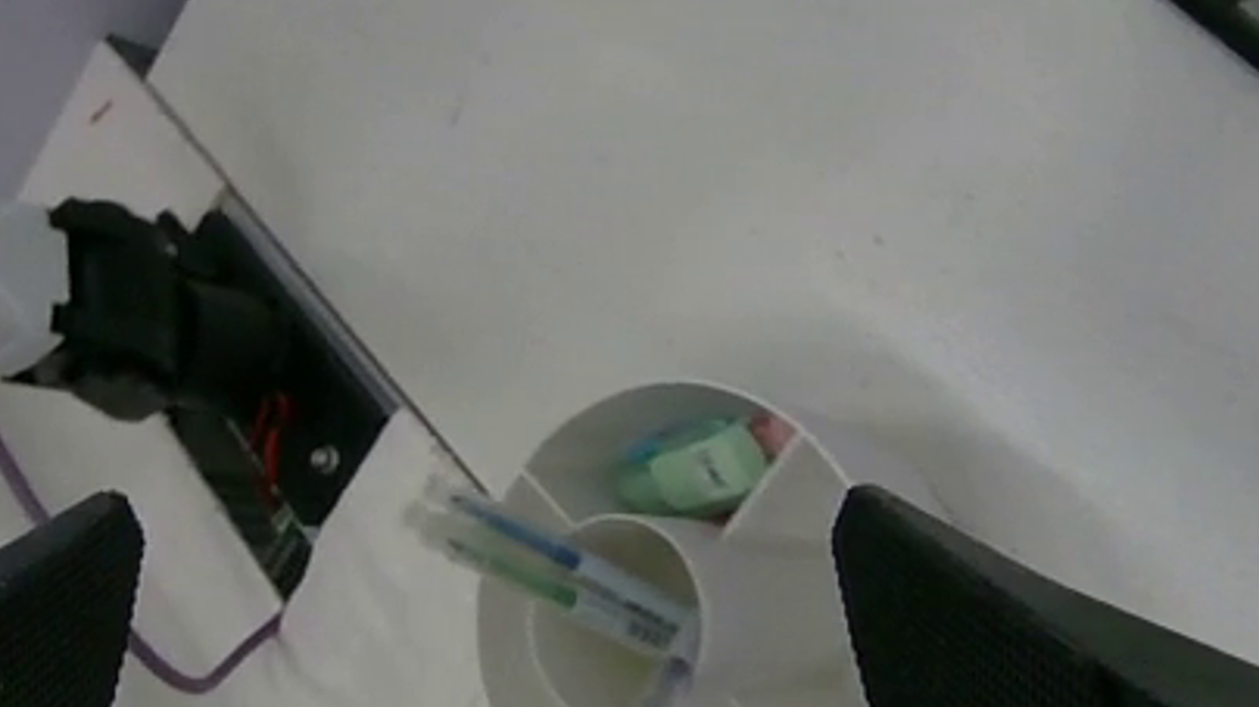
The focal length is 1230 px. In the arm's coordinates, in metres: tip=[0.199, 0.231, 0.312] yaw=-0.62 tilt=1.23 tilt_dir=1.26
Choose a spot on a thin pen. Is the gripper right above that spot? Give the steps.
Thin pen: pixel (528, 537)
Where the gripper would land: (1144, 574)
Error right in the picture ≈ -0.128 m
Error up in the picture ≈ 0.008 m
Picture right, in the arm's axes = (cos(yaw), sin(yaw)) = (cos(-0.62), sin(-0.62)) = (0.814, -0.581)
Picture up, in the arm's axes = (-sin(yaw), cos(yaw)) = (0.581, 0.814)
Move = error right × picture right + error up × picture up = -0.128 × (0.814, -0.581) + 0.008 × (0.581, 0.814) = (-0.100, 0.081) m
Target = tip + move = (0.199, 0.231) + (-0.100, 0.081) = (0.099, 0.312) m
Distance to move = √((-0.100)² + 0.081²) = 0.129 m
Lined up (within 0.02 m)? 0.129 ≥ 0.02, so no
